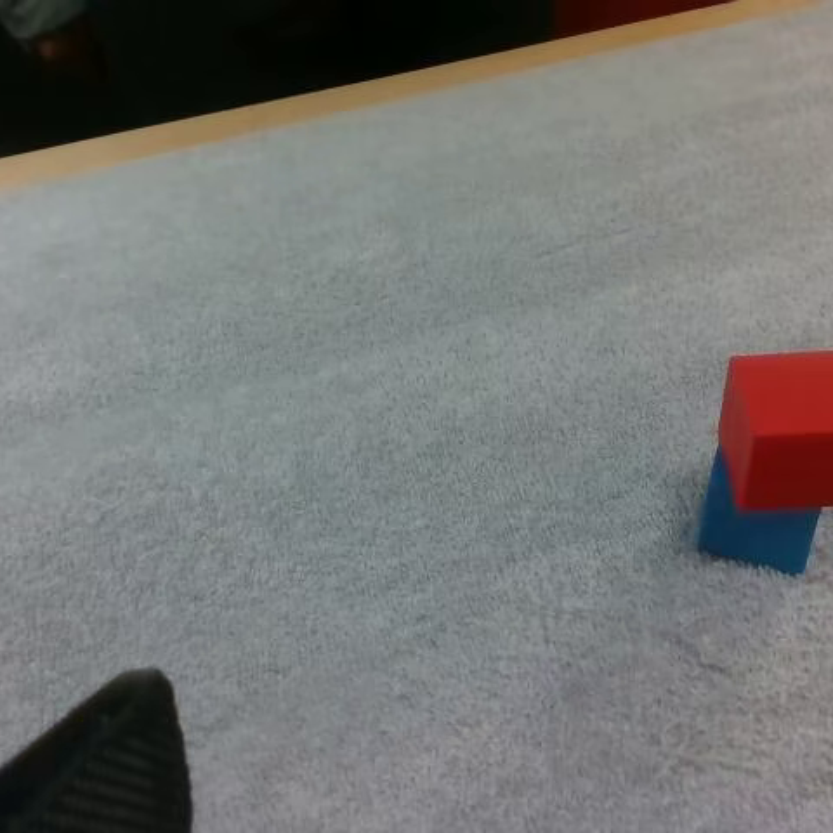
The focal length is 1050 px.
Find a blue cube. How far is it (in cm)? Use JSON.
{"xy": [769, 538], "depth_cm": 40.2}
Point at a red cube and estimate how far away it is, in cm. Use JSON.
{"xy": [797, 429], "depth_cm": 34.5}
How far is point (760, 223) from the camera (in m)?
0.585
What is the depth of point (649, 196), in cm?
61.0
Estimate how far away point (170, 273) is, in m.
0.591
